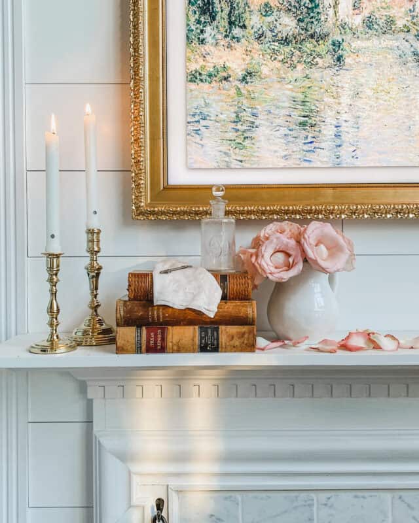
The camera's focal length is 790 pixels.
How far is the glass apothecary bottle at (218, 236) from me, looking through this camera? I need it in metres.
1.397 m
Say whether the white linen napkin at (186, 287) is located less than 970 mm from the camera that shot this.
nope
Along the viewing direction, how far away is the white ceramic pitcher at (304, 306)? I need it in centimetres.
134.7 cm
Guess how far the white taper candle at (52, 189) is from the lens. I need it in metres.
1.295 m
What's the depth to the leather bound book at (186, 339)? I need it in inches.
50.5 in
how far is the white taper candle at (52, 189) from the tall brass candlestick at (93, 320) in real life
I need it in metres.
0.252 m
